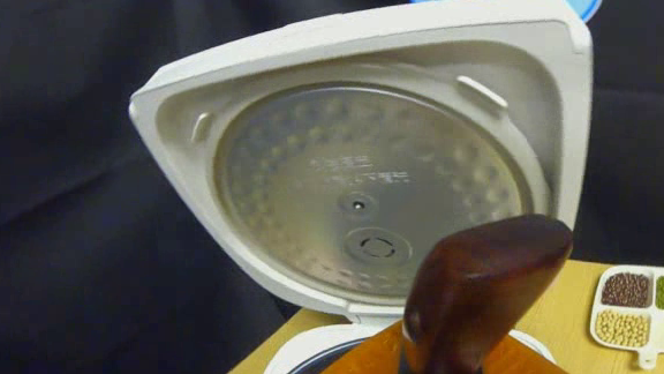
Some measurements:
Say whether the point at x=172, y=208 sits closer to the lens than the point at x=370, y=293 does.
no

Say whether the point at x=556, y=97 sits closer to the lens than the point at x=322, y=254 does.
yes

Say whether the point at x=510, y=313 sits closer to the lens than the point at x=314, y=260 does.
yes

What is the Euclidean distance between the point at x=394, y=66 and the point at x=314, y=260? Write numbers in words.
seventeen centimetres

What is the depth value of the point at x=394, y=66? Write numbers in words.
fourteen centimetres

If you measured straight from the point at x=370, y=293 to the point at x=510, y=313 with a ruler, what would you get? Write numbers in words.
twenty centimetres

